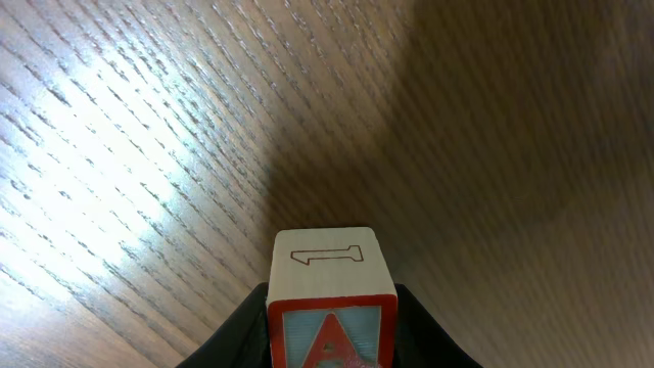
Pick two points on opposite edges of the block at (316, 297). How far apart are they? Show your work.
Real size ≈ 2.9 cm
Edges: (268, 297), (395, 297)
Apparent size = 395 - 268 = 127 px
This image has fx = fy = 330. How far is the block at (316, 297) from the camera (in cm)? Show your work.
Distance from the camera = focal length · real size / apparent size = 330 · 2.9 / 127 = 7.5 cm
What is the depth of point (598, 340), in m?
0.143
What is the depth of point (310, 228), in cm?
10.1
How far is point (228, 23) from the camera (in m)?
0.077
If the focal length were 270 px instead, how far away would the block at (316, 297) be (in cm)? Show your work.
Distance from the camera = focal length · real size / apparent size = 270 · 2.9 / 127 = 6.2 cm
